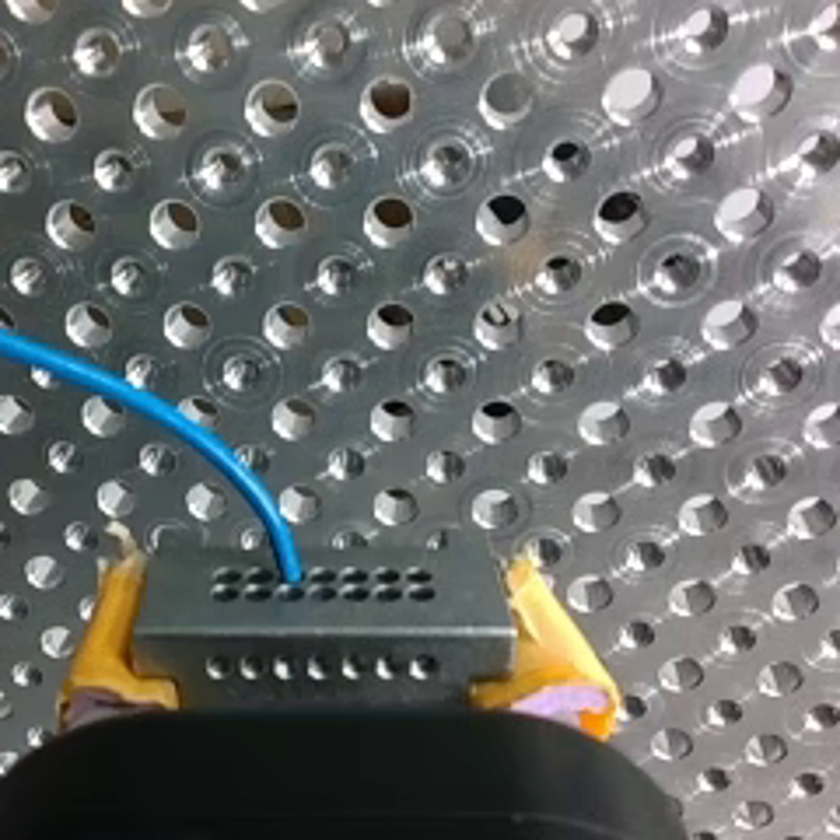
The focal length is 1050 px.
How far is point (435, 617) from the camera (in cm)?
12.2
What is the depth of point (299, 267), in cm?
19.7
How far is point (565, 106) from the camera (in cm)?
17.7
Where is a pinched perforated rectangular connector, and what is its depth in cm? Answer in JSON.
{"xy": [379, 635], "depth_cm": 11.9}
